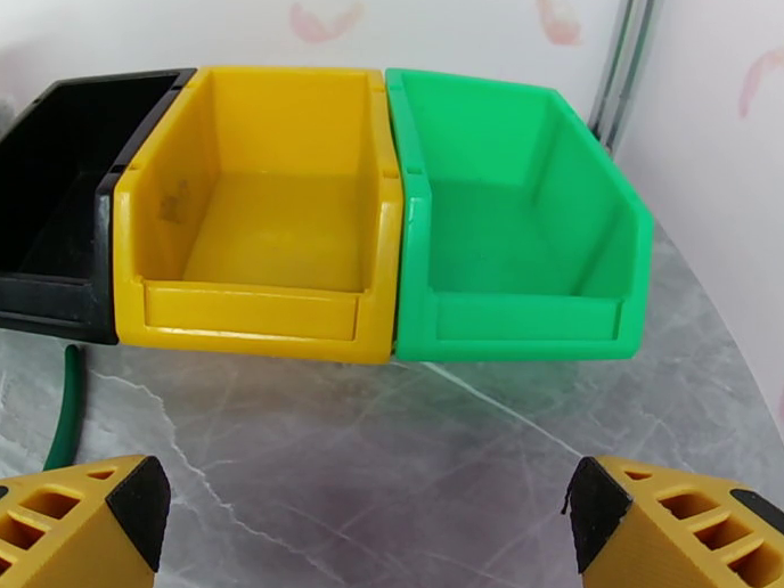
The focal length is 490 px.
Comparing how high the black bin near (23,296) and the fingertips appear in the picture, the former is higher.
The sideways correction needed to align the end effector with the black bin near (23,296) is 16.7 cm left.
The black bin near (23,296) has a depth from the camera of 18.6 cm.
